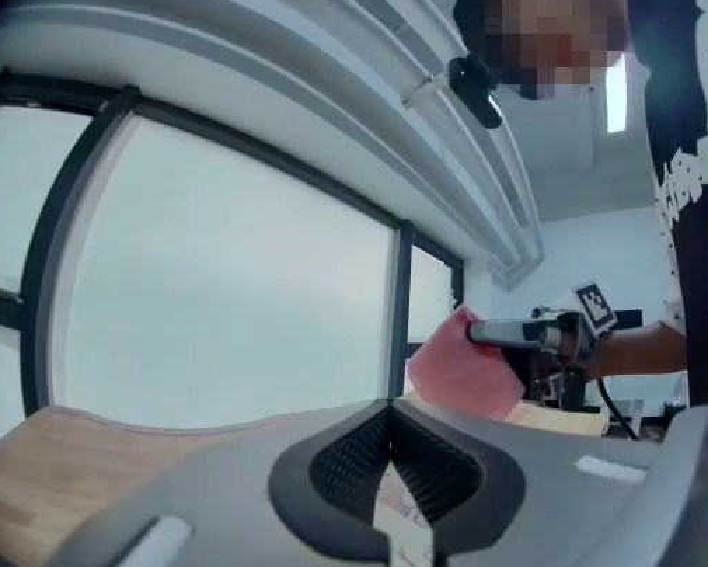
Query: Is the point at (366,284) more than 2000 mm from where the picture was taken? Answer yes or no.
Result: no
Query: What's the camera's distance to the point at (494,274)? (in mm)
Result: Its depth is about 1724 mm.
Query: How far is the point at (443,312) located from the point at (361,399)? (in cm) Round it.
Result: Looks like 100 cm.
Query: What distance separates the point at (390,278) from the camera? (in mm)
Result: It's roughly 1351 mm from the lens.
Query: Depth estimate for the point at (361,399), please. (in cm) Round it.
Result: Roughly 115 cm from the viewpoint.
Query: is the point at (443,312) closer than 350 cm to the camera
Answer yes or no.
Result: yes
